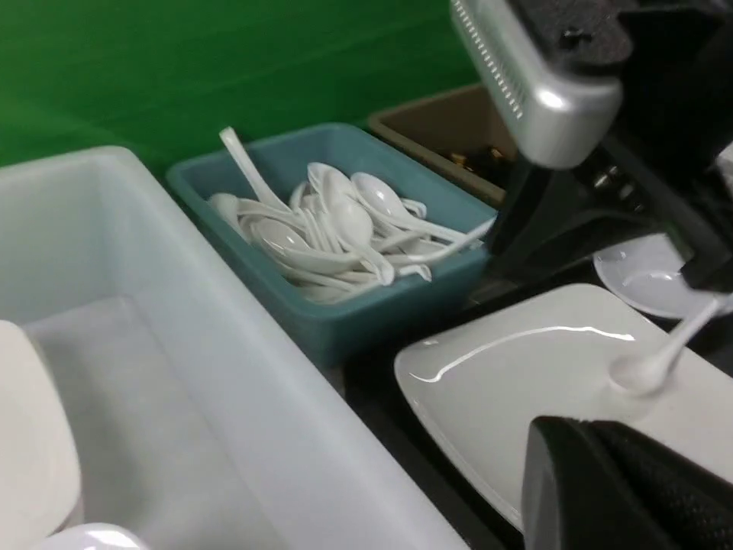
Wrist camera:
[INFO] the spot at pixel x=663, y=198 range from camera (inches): 9.0
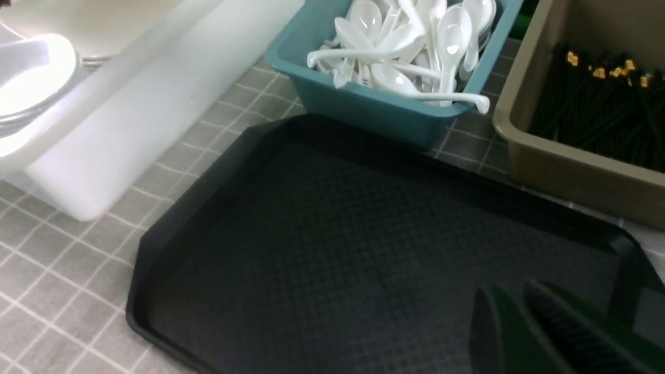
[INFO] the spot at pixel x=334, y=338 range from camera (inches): 16.2
